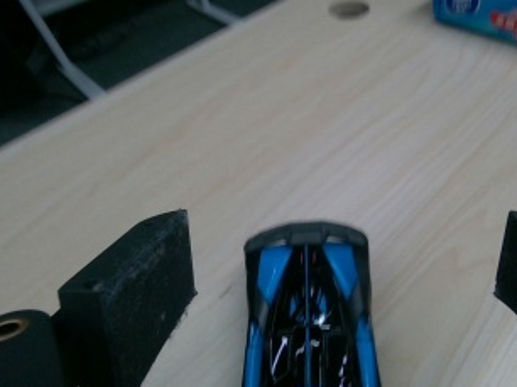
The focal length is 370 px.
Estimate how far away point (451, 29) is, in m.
0.391
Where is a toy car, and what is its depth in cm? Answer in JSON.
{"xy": [311, 359], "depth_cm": 16.3}
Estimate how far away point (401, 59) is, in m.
0.363
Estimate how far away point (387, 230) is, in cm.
24.2
